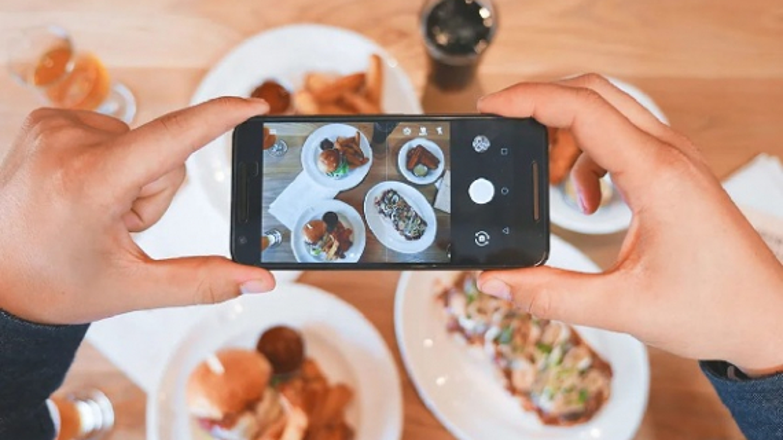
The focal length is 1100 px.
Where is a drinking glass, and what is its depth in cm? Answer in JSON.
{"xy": [66, 73], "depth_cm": 108.0}
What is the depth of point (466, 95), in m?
1.109
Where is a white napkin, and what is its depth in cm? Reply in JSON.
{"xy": [166, 325], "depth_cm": 107.5}
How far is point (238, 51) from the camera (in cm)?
108.6
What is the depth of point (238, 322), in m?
1.067
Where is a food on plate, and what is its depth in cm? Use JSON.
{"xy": [530, 354], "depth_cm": 108.8}
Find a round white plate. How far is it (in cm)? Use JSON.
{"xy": [290, 72], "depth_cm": 110.6}
